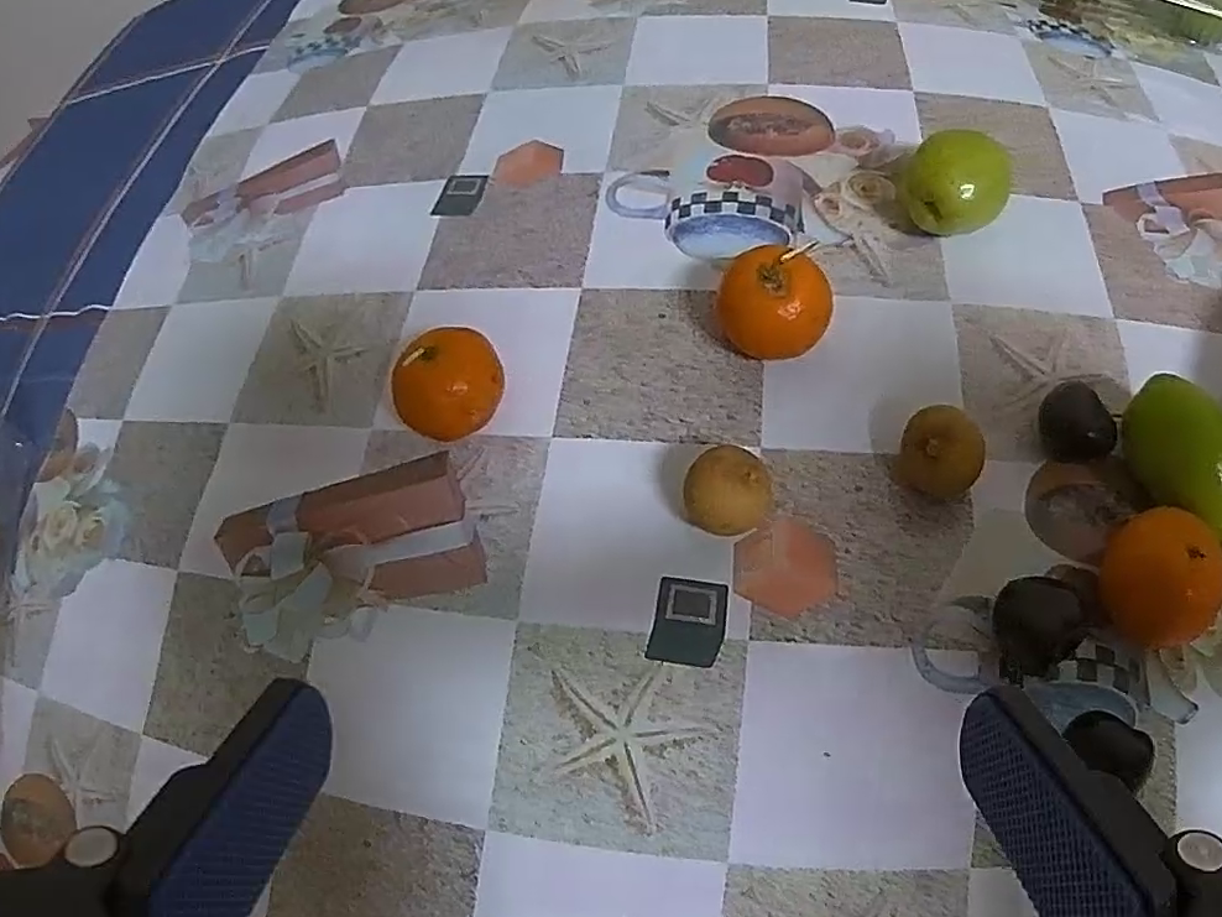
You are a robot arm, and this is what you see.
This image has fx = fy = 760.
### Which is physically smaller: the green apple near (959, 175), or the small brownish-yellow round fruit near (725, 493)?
small brownish-yellow round fruit

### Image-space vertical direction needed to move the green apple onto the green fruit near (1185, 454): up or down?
down

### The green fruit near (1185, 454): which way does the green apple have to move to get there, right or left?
right

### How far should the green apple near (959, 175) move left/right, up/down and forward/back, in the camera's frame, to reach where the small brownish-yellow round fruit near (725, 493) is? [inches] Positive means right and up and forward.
-3.5, -4.3, -1.2

